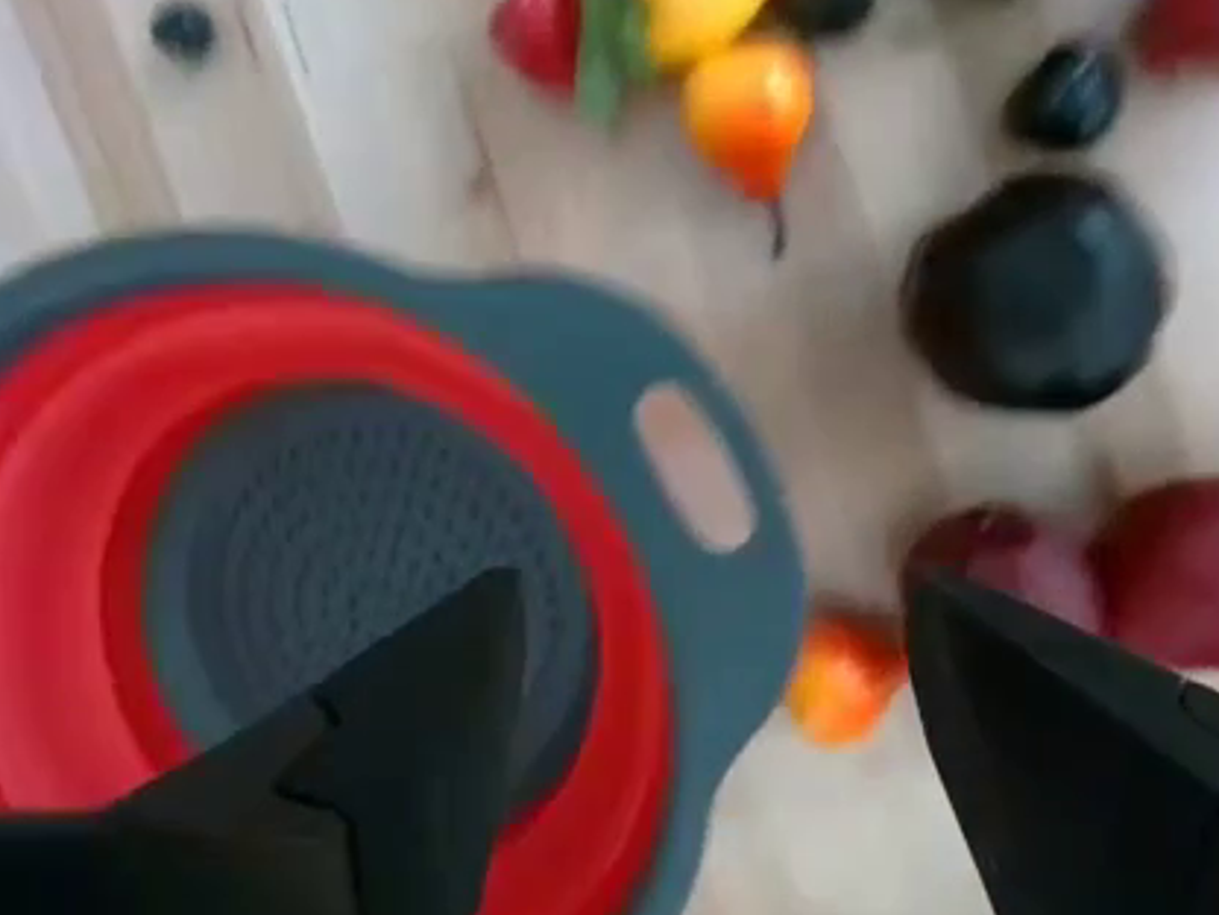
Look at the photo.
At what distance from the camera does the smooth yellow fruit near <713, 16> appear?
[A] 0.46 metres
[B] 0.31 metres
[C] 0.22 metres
C
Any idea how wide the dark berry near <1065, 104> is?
0.02 metres
